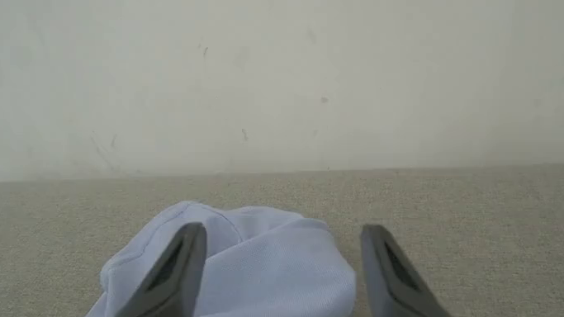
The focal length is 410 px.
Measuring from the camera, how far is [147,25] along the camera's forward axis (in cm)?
55.3

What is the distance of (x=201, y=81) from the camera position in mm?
583

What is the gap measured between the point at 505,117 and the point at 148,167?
0.543 meters

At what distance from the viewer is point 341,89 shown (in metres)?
0.548

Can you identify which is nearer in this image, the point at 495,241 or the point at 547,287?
the point at 547,287

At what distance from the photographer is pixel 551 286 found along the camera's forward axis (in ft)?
0.933

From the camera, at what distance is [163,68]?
58.3cm

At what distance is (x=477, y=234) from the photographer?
343 mm

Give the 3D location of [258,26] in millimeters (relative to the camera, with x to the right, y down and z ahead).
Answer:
(-31, -165, 526)

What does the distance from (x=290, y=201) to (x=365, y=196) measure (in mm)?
77

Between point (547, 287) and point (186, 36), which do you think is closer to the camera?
point (547, 287)

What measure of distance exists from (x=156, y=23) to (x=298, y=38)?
0.622ft

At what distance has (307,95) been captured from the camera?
563 mm

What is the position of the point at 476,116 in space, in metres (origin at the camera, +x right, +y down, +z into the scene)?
(0.252, -0.054, 0.533)

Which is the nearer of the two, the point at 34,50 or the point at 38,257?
the point at 38,257

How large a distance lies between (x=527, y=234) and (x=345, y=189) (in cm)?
17.3

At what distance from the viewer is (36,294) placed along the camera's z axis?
346 millimetres
